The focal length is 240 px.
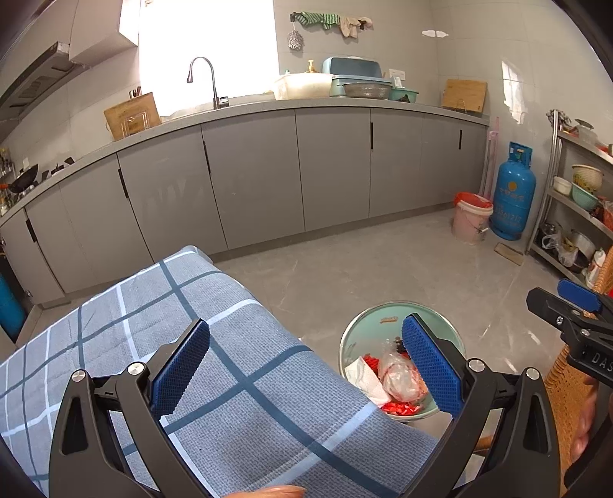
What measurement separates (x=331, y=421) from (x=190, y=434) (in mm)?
138

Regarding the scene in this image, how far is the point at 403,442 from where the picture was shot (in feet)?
0.464

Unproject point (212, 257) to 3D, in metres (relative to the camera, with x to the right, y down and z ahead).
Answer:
(-0.487, 0.032, 1.201)

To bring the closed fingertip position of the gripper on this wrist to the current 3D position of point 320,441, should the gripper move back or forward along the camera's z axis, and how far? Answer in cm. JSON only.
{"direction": "forward", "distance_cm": 2.4}

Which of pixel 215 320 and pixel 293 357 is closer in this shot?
pixel 293 357

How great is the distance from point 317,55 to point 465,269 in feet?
5.380

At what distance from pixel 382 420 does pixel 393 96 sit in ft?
5.233

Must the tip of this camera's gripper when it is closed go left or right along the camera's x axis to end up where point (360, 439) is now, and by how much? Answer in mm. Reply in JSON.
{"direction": "right", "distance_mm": 49}

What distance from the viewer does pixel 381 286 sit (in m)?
1.004

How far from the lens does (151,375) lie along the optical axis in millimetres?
58

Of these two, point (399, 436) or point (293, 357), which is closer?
point (399, 436)

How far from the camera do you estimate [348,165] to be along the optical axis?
114.9 cm

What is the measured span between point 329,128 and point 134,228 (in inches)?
42.08

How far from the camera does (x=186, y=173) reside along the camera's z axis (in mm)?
922

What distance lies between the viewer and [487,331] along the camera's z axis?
70.9cm

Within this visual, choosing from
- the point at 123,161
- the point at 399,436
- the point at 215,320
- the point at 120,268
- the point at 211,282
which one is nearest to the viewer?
the point at 399,436

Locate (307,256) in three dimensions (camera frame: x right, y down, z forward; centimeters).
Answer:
(2.2, 2.5, 122.9)

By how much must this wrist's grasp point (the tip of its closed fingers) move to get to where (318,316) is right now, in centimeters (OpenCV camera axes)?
(5.7, 21.9, 76.9)

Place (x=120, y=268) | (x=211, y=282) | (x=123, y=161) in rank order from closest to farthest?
(x=211, y=282), (x=123, y=161), (x=120, y=268)

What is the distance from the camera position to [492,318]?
0.752 meters

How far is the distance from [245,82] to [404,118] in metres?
1.000

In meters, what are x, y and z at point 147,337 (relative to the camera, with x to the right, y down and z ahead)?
(-0.214, 0.118, 0.257)

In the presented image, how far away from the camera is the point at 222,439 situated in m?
0.158

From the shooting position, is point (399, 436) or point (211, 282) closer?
point (399, 436)

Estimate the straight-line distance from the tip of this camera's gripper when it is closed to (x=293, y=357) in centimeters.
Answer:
13.1

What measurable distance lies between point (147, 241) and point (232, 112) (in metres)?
0.742

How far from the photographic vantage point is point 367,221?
54.69 inches
